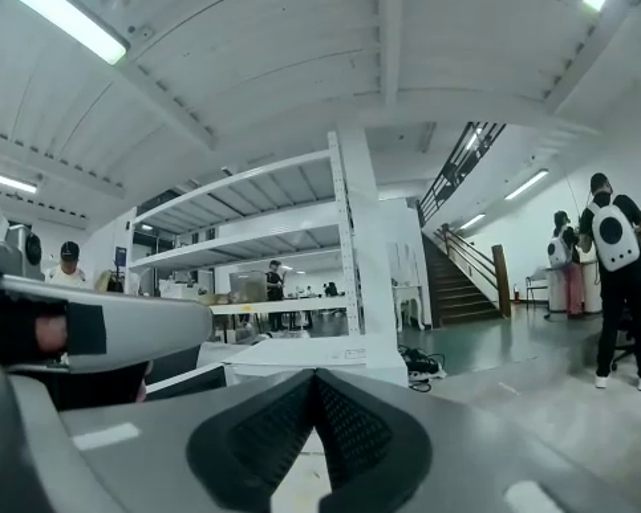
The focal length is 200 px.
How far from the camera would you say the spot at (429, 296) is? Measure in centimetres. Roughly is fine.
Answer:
About 295 cm
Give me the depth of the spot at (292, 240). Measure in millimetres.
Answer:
About 1355 mm
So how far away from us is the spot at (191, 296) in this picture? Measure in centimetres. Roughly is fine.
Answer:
About 168 cm
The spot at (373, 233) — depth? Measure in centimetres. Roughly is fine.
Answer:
About 138 cm
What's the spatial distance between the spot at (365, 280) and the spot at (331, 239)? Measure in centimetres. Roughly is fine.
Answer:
About 37 cm
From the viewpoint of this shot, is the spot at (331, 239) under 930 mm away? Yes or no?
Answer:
No
